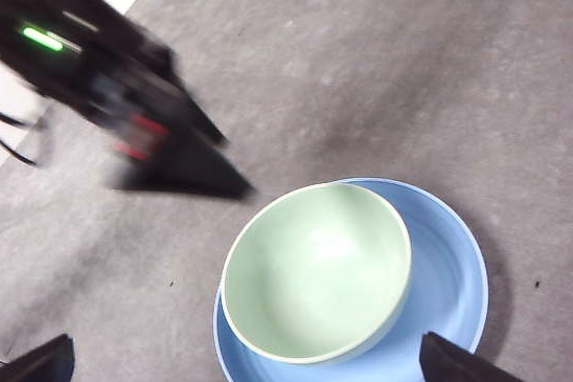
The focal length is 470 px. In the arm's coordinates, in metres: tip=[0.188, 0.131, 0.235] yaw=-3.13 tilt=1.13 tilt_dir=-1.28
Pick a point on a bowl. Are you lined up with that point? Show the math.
Bowl: pixel (317, 270)
Spot straight below the gripper: below the picture
Gap right in the picture: about -0.047 m
Gap up in the picture: about 0.161 m
Picture right, in the arm's axes = (cos(yaw), sin(yaw)) = (cos(-3.13), sin(-3.13)) = (-1.000, -0.012)
Picture up, in the arm's axes = (-sin(yaw), cos(yaw)) = (0.012, -1.000)
Move = gap right * picture right + gap up * picture up = -0.047 * (-1.000, -0.012) + 0.161 * (0.012, -1.000) = (0.049, -0.160) m
Goal = tip + move = (0.188, 0.131) + (0.049, -0.160) = (0.237, -0.029) m
Length of the move = sqrt(0.049^2 + (-0.160)^2) = 0.167 m
Lined up (within 0.02 m)? 0.167 >= 0.02, so no
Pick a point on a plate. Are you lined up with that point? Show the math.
Plate: pixel (447, 300)
Spot straight below the gripper: below the picture
Gap right in the picture: about 0.037 m
Gap up in the picture: about 0.114 m
Picture right, in the arm's axes = (cos(yaw), sin(yaw)) = (cos(-3.13), sin(-3.13)) = (-1.000, -0.012)
Picture up, in the arm's axes = (-sin(yaw), cos(yaw)) = (0.012, -1.000)
Move = gap right * picture right + gap up * picture up = 0.037 * (-1.000, -0.012) + 0.114 * (0.012, -1.000) = (-0.036, -0.114) m
Goal = tip + move = (0.188, 0.131) + (-0.036, -0.114) = (0.152, 0.017) m
Length of the move = sqrt((-0.036)^2 + (-0.114)^2) = 0.120 m
Lined up (within 0.02 m)? 0.120 >= 0.02, so no
